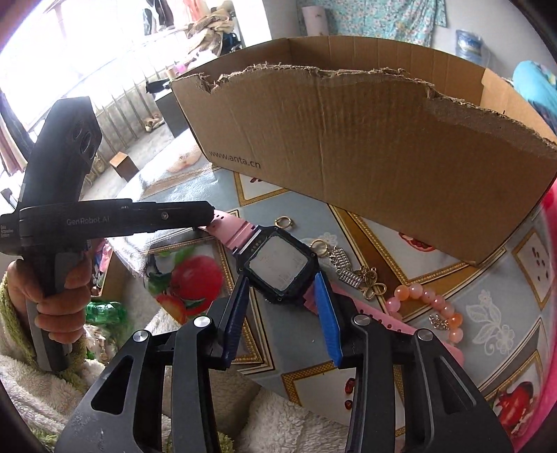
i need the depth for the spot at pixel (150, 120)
~1.805 m.
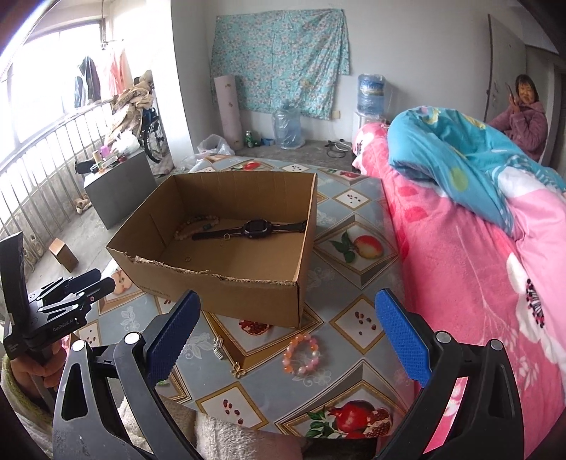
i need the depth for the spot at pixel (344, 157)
~1.803 m.
